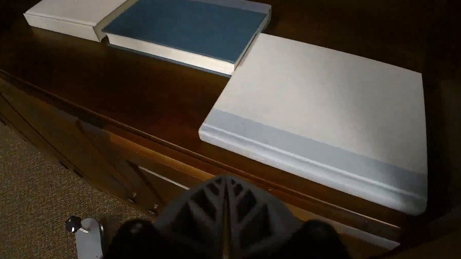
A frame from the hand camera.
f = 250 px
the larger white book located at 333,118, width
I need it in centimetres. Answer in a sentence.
From the image, the width of the larger white book located at 333,118 is estimated at 23.8 cm.
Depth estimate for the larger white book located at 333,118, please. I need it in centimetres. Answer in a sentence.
The larger white book located at 333,118 is at a depth of 27.2 cm.
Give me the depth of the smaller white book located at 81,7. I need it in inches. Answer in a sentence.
The smaller white book located at 81,7 has a depth from the camera of 17.6 in.
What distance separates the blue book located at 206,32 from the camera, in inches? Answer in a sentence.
The blue book located at 206,32 has a depth from the camera of 14.5 in.
